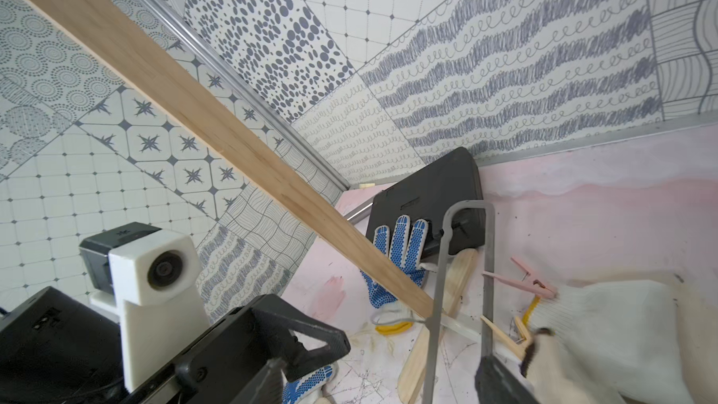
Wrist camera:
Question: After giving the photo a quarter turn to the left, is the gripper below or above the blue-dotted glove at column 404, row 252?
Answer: Below

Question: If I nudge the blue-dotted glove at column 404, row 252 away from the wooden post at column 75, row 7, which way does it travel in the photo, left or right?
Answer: Right

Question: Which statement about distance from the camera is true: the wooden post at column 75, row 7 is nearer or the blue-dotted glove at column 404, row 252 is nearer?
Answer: The wooden post is nearer

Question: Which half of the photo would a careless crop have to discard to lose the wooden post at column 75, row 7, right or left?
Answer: Left

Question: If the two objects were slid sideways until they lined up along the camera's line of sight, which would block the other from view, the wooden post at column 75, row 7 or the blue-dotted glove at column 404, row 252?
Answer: The wooden post

